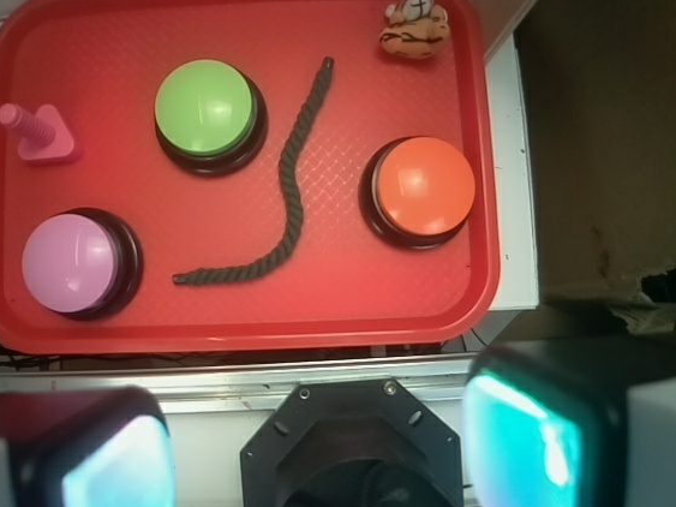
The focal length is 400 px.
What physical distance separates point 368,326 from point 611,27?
275 mm

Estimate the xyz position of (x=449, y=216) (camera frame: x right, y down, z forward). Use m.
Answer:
(0.080, -0.026, 0.287)

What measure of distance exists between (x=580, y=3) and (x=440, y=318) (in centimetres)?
26.2

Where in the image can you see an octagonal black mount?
[358, 451]

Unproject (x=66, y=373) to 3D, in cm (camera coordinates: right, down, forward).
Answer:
(-20.9, 9.1, 28.3)

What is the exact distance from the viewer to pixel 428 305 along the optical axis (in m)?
0.305

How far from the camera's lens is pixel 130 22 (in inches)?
12.18

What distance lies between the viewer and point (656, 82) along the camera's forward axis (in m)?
0.244

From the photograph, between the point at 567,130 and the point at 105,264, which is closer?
the point at 105,264

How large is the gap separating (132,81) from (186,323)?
0.645ft

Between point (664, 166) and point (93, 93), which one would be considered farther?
point (93, 93)

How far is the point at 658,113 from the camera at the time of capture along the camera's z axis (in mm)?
246

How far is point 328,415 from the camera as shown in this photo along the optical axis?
0.270 m

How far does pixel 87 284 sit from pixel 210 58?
0.648 ft

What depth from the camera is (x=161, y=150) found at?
29.9cm

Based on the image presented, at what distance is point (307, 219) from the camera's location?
304mm

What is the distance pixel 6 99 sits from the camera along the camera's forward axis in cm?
29.1
